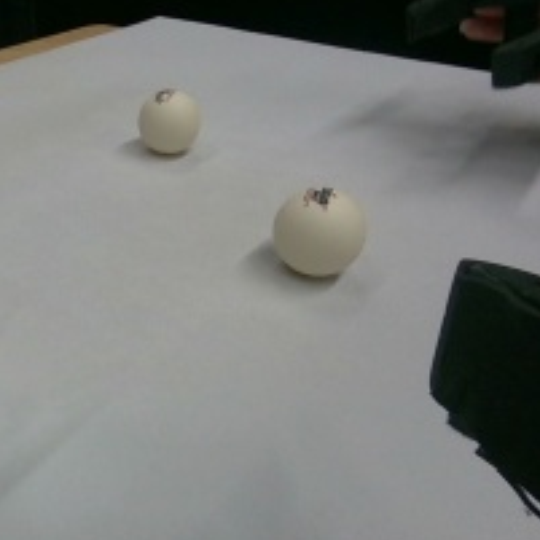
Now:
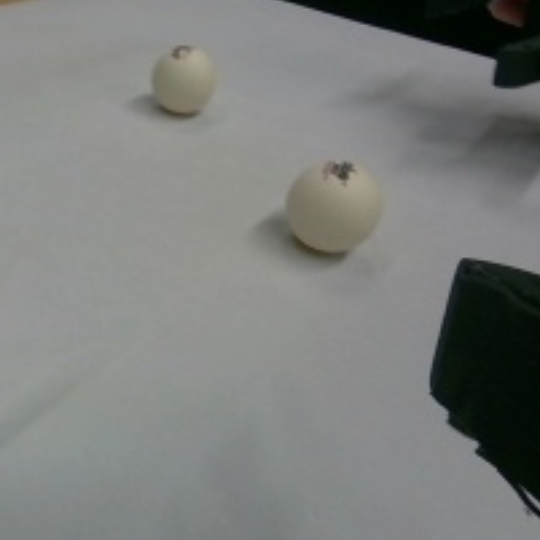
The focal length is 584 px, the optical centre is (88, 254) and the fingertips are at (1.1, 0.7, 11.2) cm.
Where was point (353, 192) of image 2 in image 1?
[335, 216]
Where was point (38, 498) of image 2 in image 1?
out of view
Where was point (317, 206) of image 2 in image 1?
[301, 232]
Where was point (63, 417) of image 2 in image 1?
[64, 460]
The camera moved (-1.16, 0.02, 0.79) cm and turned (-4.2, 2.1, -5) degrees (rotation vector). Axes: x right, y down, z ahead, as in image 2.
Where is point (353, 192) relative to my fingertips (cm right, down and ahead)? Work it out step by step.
In image 1: (335, 216)
Lens distortion: small
Without the rotation = (335, 216) rotated by (4.2, -2.1, 5) degrees = (316, 194)
Shift in x = 316 - 353 = -37 px
Pixels from centre = 316 - 88 = 228 px
Depth = (focal length × move right - pixels from centre × move ahead) / shift = (584 × (-1.16) - 228 × 0.79) / (-37) = (-677.44 - 180.12) / (-37) = -857.56 / (-37) = 23.2 cm
Right of the camera = (x - centre x) × depth / focal length = (353 - 88) × 23.2 / 584 = 10.5 cm
Down from the camera = (y - centre y) × depth / focal length = (192 - 254) × 23.2 / 584 = -2.5 cm
From the fingertips = (right, down, depth) - fingertips = (10.5, -2.5, 23.2) - (1.1, 0.7, 11.2) = (9.4, -3.2, 12.0) cm
Between the fingers? no
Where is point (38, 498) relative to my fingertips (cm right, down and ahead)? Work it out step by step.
In image 1: out of view, so can't triangulate
Estimated depth ≈ 16.0 cm
Right of the camera = (x - centre x) × depth / focal length = (38 - 88) × 16.0 / 584 = -1.4 cm
Down from the camera = (y - centre y) × depth / focal length = (498 - 254) × 16.0 / 584 = 6.7 cm
From the fingertips = (right, down, depth) - fingertips = (-1.4, 6.7, 16.0) - (1.1, 0.7, 11.2) = (-2.5, 6.0, 4.8) cm
Between the fingers? no
